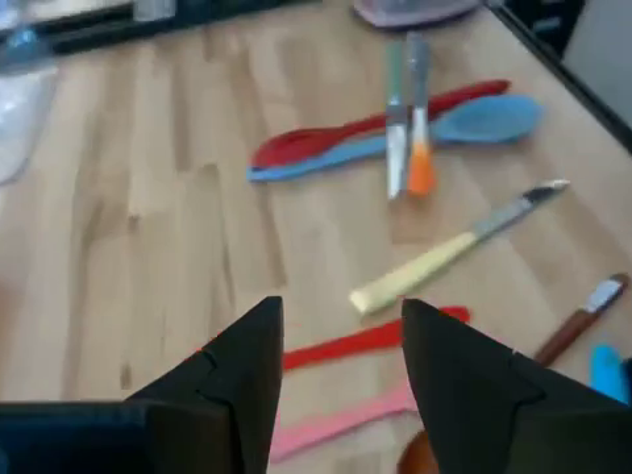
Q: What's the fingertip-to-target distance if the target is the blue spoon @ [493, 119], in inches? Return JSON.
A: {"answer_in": 14.0}
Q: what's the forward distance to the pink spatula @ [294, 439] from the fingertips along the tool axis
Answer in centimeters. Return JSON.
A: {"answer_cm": 11.0}
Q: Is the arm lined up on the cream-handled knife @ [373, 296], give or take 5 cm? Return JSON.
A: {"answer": false}
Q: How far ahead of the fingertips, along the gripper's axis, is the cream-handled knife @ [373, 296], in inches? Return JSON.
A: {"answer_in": 7.0}
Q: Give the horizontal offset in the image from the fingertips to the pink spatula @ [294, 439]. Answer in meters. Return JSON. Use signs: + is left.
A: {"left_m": 0.017}
